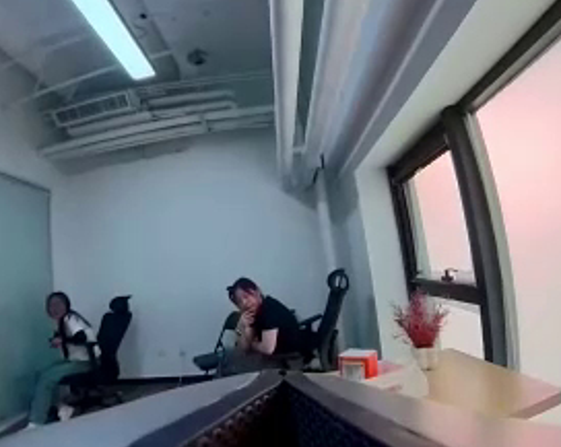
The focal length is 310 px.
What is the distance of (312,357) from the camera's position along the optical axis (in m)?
2.26

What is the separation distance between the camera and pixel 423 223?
1.99m

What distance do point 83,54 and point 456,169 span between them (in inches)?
130.67

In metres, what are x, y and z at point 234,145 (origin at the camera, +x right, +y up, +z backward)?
(-0.529, 0.895, -3.466)

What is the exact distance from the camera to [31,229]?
281.0 cm

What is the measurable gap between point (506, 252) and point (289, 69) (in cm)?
125.3

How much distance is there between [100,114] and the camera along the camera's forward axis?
273.4 centimetres

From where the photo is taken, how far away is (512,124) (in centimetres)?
106.6

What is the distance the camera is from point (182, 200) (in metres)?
3.36

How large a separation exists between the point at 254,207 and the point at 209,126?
99.2 centimetres

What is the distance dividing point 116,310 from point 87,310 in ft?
2.14

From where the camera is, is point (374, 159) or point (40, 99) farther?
point (40, 99)

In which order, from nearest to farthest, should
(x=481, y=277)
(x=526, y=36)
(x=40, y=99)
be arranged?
(x=526, y=36), (x=481, y=277), (x=40, y=99)

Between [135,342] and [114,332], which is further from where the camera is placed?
[135,342]

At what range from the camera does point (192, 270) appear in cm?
326.3

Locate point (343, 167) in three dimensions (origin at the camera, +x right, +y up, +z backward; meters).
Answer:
(0.558, 0.494, -2.711)

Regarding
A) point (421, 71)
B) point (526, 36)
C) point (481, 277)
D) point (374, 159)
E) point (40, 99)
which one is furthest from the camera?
point (40, 99)

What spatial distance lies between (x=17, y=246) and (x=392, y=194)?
138.25 inches

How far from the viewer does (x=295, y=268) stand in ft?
10.84

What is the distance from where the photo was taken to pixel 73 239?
321.8cm

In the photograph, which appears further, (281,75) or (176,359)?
(176,359)

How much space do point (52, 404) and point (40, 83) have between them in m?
3.24

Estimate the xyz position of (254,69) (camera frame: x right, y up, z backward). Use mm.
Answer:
(-271, 1648, -3102)
